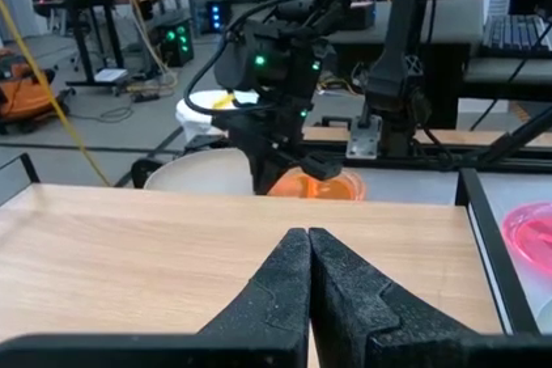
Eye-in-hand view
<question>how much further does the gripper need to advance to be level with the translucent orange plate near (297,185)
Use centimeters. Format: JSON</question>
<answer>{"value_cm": 41.5}</answer>
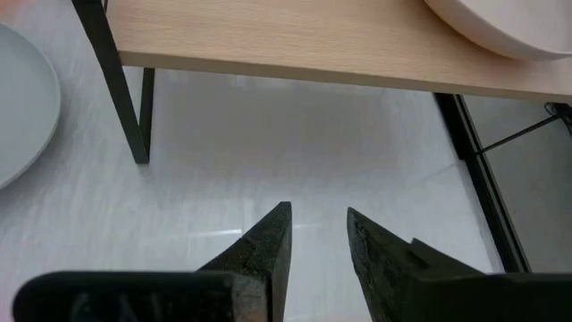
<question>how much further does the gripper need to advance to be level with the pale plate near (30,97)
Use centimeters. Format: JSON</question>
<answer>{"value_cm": 16.0}</answer>
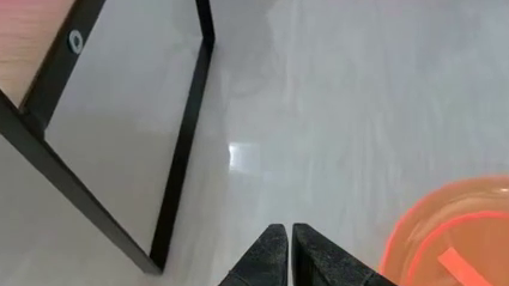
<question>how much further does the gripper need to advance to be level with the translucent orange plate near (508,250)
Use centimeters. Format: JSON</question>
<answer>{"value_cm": 10.6}</answer>
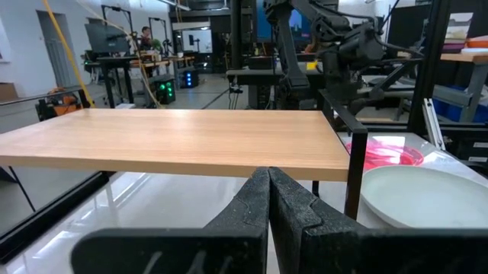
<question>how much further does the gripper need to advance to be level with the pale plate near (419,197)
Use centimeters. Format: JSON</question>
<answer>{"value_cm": 25.2}</answer>
